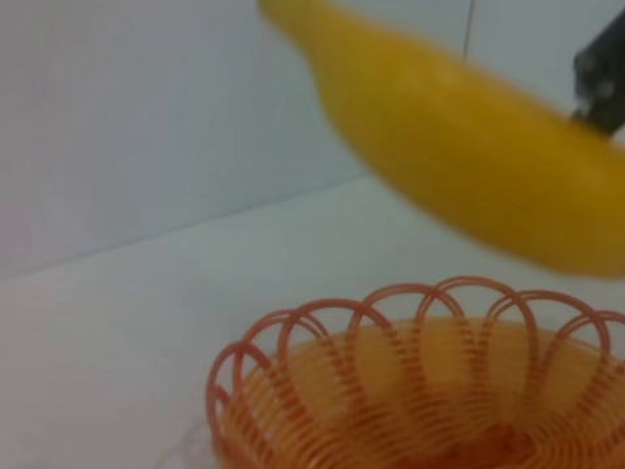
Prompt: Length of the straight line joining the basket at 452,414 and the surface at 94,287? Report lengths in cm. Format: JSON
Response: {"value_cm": 20}

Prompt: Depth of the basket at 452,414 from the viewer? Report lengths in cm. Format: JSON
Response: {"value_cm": 31}

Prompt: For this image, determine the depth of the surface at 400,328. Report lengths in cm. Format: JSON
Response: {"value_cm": 33}

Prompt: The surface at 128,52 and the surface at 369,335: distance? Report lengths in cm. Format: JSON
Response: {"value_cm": 20}

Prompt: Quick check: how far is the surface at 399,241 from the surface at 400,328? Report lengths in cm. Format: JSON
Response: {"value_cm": 17}

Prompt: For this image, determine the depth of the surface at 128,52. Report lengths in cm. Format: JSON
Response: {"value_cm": 41}

